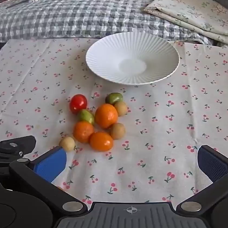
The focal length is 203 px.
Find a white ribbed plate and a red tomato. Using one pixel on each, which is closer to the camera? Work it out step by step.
White ribbed plate: at (99, 63), depth ≈ 45.9 cm
Red tomato: at (78, 102), depth ≈ 37.1 cm
Depths: 37.1 < 45.9
Closer: red tomato
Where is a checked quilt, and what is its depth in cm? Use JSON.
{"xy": [77, 14], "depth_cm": 59.1}
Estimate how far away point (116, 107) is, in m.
0.377
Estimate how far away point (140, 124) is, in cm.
36.9
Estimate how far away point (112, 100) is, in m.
0.387
